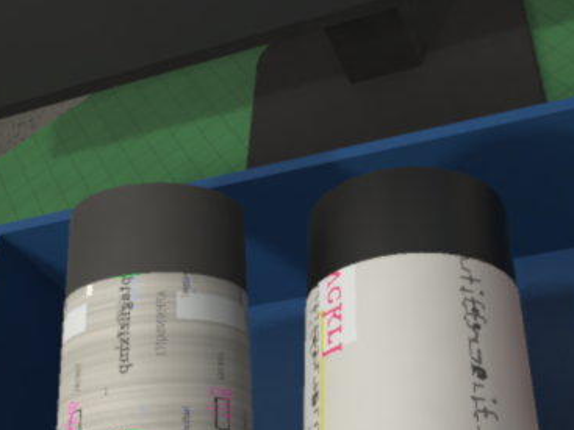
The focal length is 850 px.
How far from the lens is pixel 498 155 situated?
1.381 feet

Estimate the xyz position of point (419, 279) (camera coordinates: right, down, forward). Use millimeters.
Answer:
(49, 23, 310)

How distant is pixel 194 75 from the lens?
73.2 cm

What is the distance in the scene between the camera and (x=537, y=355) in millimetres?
452

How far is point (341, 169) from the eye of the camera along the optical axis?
0.44 m

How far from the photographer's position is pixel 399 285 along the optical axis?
310 millimetres

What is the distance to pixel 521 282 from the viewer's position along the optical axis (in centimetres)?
48.2

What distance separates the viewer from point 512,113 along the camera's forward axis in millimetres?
403

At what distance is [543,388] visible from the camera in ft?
1.45

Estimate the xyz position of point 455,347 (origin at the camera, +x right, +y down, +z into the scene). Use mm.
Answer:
(59, 47, 296)

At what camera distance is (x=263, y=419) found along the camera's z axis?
19.75 inches
